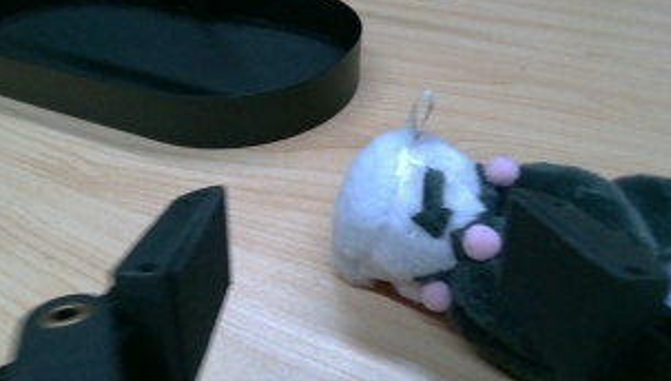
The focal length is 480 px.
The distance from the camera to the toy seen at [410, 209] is 0.142 meters.
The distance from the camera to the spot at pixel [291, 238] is 0.197 meters.
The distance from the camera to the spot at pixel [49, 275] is 0.182 meters.
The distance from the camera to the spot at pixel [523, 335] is 0.133 meters.
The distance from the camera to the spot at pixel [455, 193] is 0.146 meters.
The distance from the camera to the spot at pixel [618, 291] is 0.068 meters.
